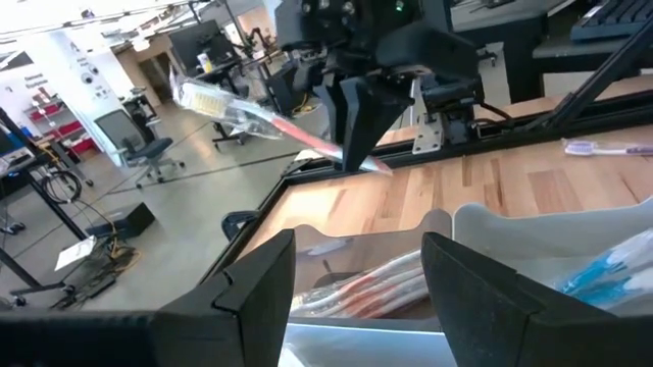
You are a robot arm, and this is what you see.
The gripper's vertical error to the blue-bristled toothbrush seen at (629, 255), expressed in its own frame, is 8.8cm down.
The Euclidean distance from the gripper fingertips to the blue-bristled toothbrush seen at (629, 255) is 28.3cm.
